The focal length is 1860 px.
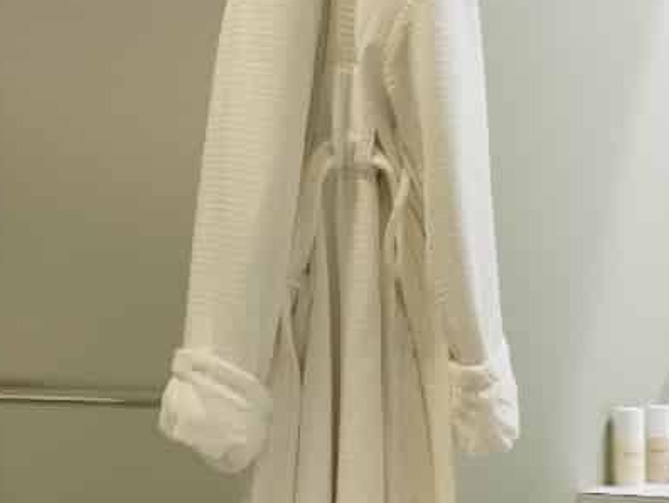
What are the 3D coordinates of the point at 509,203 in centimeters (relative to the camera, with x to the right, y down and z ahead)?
(20, -6, 213)

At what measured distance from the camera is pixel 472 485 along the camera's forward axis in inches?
80.0

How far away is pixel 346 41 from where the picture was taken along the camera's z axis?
1.86m

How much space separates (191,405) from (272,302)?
12cm

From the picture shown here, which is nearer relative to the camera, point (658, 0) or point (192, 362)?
point (192, 362)

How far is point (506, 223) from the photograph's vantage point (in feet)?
6.94

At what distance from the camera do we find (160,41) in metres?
2.48

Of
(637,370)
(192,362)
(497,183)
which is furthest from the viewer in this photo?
(637,370)

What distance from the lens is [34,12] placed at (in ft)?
8.45

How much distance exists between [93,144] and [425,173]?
85cm

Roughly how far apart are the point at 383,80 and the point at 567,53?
51cm

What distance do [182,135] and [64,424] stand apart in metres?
0.43

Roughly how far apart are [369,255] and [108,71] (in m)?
0.80

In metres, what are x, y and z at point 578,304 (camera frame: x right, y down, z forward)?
(0.31, 0.07, 2.31)

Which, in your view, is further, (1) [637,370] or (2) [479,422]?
(1) [637,370]

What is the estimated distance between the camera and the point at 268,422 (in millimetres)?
1805

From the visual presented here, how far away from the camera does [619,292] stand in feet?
8.00

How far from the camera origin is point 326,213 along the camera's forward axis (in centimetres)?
189

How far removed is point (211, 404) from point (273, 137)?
26 centimetres

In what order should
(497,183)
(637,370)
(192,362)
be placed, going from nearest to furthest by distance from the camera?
1. (192,362)
2. (497,183)
3. (637,370)

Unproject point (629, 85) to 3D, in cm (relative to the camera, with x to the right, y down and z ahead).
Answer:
(40, -22, 247)

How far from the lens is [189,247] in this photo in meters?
2.49
